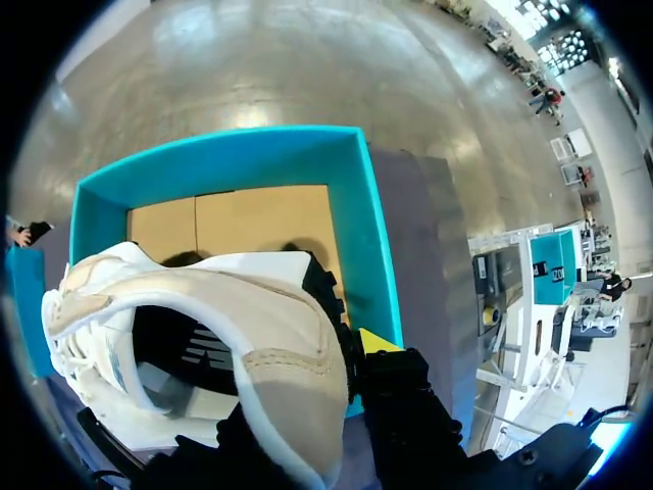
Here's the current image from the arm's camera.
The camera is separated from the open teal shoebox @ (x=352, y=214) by 25.3 centimetres.
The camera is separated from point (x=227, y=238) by 27.5 centimetres.
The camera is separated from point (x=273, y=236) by 29.7 centimetres.
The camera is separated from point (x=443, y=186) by 42.4 centimetres.
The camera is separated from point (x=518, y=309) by 157.6 centimetres.
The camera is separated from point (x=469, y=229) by 154.2 centimetres.
